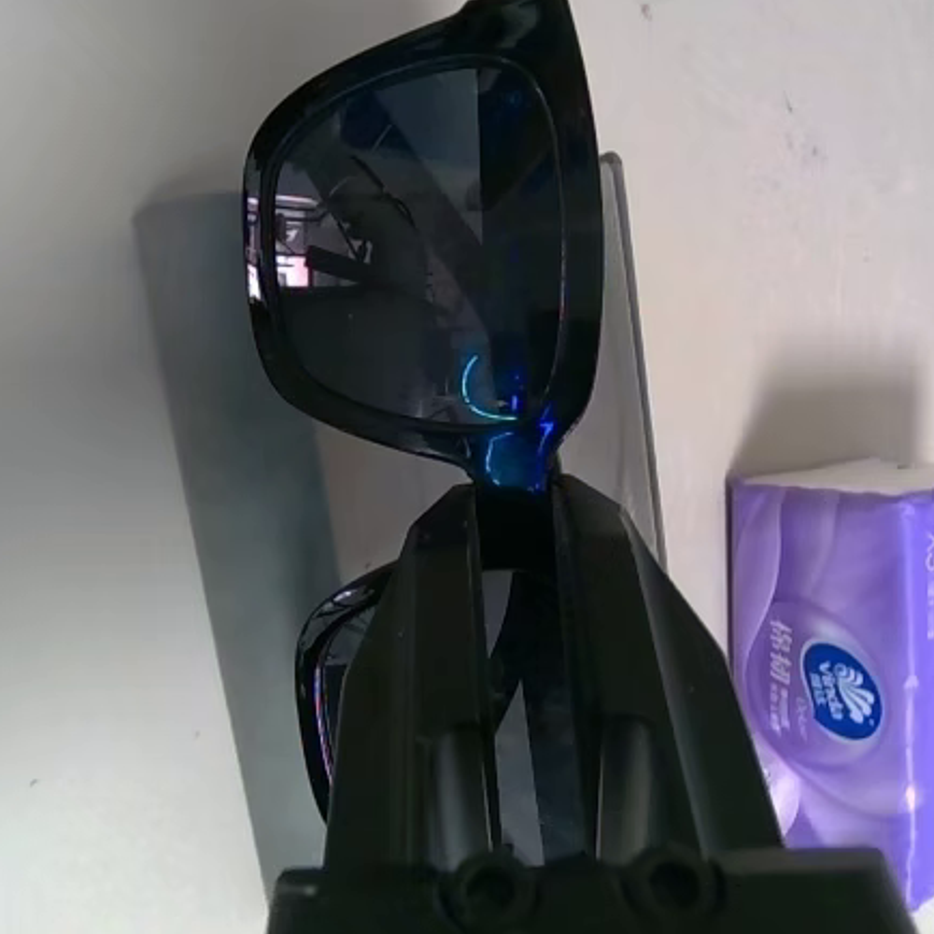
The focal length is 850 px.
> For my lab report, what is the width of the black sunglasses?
5.4 centimeters
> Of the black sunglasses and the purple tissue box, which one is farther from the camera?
the purple tissue box
